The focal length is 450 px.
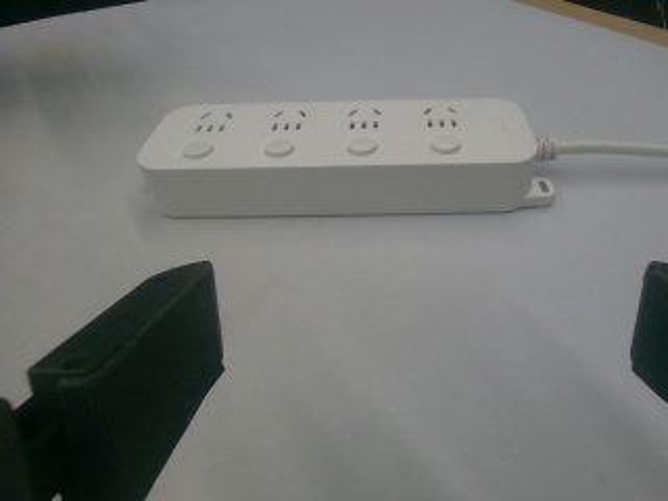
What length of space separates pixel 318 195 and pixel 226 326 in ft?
0.26

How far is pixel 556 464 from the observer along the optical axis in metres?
0.14

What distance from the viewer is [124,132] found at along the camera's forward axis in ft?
1.06

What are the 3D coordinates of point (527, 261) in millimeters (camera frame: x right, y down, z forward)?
(91, 5, 205)

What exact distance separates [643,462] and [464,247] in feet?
0.37

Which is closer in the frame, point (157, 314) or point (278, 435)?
point (157, 314)

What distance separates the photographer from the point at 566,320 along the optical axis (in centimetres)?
18.0

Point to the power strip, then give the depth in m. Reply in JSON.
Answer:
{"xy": [351, 153], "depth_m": 0.225}

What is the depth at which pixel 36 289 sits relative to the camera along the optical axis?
0.22 m

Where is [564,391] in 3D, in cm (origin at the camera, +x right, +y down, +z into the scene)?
(8.4, 5.2, 15.8)

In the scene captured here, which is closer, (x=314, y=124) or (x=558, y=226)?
(x=558, y=226)

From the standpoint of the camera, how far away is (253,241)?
23.3 centimetres

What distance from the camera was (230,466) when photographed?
15.3 centimetres

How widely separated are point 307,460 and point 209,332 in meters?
0.09

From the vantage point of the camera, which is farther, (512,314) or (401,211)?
(401,211)

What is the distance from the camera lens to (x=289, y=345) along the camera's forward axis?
0.610 feet

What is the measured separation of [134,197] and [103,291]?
0.07 m

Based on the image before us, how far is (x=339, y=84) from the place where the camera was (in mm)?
354
